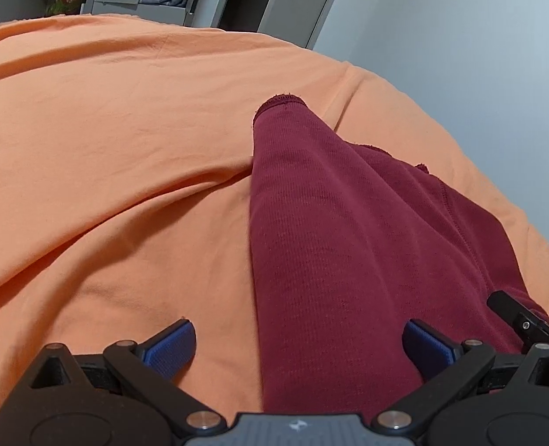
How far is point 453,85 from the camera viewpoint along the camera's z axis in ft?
5.22

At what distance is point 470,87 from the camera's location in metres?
1.47

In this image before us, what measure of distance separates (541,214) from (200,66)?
1.42 meters

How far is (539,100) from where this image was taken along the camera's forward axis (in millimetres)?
1066

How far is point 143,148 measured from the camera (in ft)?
0.73

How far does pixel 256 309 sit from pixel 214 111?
22.4cm

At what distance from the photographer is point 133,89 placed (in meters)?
0.29

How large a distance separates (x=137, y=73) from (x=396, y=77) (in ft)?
7.19

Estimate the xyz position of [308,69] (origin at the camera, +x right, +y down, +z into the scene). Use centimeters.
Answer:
(6.1, -29.7, 58.8)

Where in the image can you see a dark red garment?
[339,240]

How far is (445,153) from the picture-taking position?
0.47 meters

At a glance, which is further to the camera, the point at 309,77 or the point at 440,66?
the point at 440,66

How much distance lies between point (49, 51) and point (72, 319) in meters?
0.38

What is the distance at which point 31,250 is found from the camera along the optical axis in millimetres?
130

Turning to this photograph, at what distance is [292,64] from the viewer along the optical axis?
585mm

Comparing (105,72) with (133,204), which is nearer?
(133,204)

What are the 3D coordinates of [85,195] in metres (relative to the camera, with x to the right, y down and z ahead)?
(-0.111, -0.018, 0.171)

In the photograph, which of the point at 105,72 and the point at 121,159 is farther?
the point at 105,72

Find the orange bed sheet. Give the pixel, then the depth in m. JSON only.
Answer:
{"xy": [99, 162], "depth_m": 0.197}
